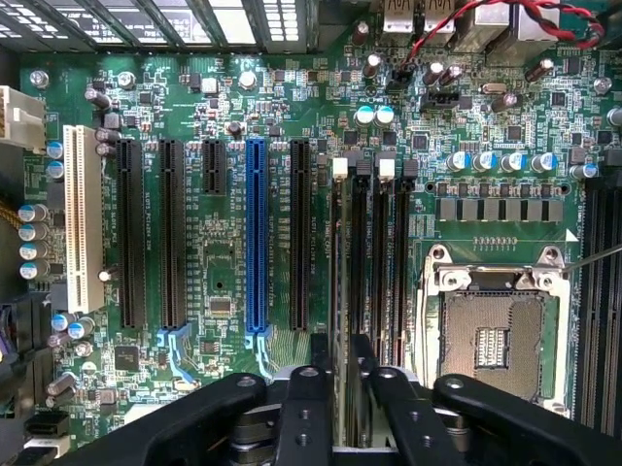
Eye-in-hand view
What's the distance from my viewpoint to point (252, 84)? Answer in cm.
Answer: Roughly 18.3 cm
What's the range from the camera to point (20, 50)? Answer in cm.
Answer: Roughly 18.1 cm
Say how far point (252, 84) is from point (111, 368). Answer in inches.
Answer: Roughly 6.2 in
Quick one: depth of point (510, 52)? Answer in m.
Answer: Roughly 0.168 m
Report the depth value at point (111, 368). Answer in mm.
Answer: Roughly 192 mm
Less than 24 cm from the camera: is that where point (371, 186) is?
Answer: Yes
